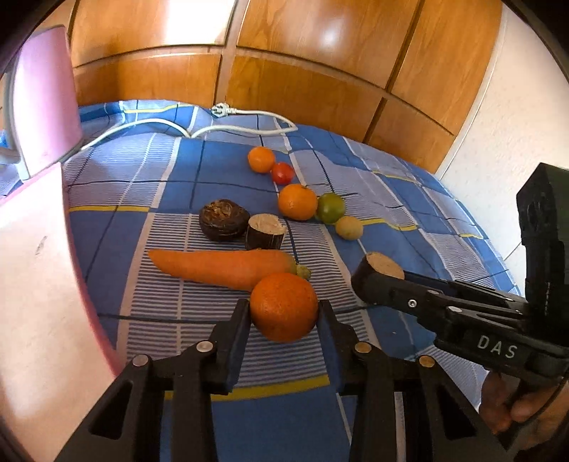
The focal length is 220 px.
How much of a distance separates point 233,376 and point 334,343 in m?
0.042

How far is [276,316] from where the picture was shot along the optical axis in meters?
0.103

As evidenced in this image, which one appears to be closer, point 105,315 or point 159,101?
point 105,315

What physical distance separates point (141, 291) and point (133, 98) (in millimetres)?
435

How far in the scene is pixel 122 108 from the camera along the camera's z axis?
27.9cm

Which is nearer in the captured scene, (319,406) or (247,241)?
(319,406)

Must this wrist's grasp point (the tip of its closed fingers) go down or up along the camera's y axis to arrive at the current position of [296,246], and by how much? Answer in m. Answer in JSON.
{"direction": "up", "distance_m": 0.036}

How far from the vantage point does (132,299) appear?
118 millimetres

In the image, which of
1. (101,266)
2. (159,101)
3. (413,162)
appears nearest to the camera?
(101,266)

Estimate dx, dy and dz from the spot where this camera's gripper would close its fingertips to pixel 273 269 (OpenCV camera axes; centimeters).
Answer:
(-0.6, -2.1, 1.0)

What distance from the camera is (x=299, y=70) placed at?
13.57 inches

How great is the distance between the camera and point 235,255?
14.1 centimetres

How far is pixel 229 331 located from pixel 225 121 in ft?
1.269

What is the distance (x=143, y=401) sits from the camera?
4.5cm

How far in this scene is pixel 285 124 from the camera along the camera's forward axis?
14.87 inches

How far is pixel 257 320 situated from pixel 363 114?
21.51 inches

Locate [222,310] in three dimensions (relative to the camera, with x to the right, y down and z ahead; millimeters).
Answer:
(-39, 41, 135)

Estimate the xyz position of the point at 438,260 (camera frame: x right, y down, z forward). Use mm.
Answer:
(212, 17, 242)

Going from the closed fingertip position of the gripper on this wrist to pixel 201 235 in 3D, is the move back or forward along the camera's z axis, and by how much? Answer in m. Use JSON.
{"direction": "forward", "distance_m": 0.043}

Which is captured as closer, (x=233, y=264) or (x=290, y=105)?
(x=233, y=264)

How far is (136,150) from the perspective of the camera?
0.721ft

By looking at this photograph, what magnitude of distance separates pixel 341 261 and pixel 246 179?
14.3cm

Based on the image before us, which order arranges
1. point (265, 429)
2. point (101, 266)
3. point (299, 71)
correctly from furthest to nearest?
point (299, 71) → point (101, 266) → point (265, 429)

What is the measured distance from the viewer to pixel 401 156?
562mm

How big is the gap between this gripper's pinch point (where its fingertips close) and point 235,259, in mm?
42

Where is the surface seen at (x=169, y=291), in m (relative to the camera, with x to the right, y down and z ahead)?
(-0.077, 0.030, 0.132)

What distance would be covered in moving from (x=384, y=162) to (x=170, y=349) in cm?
52.3
